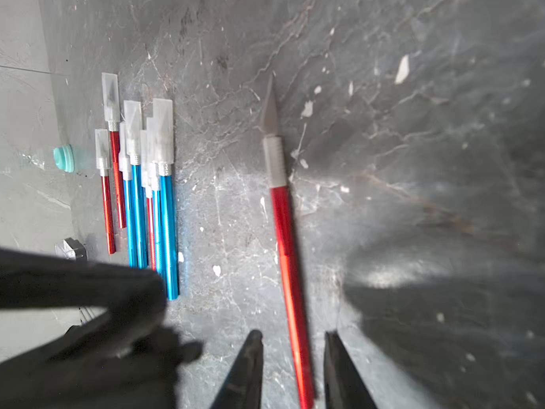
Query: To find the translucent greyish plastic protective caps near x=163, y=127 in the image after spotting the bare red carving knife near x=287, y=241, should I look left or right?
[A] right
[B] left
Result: B
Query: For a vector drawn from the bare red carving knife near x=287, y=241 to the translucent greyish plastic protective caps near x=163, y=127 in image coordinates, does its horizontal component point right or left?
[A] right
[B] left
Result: B
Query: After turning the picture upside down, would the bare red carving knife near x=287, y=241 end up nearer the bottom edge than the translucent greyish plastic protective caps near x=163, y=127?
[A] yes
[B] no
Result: B
